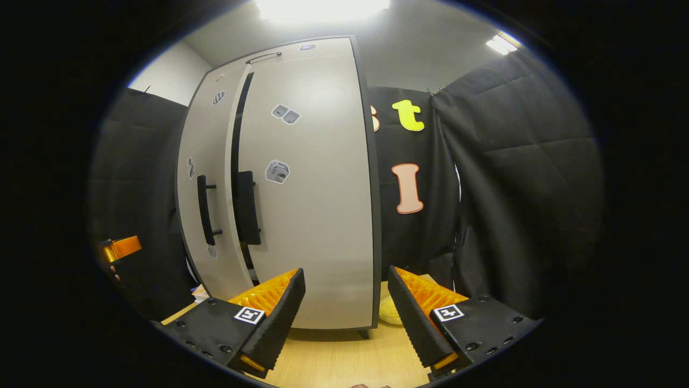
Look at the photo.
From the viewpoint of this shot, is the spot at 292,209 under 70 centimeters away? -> Yep
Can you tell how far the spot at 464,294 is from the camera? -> Approximately 63.4 centimeters
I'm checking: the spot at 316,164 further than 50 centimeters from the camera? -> Nope
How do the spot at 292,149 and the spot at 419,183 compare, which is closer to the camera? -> The spot at 292,149
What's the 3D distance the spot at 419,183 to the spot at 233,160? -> Approximately 91.1 centimeters
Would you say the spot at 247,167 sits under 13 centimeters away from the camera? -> Nope
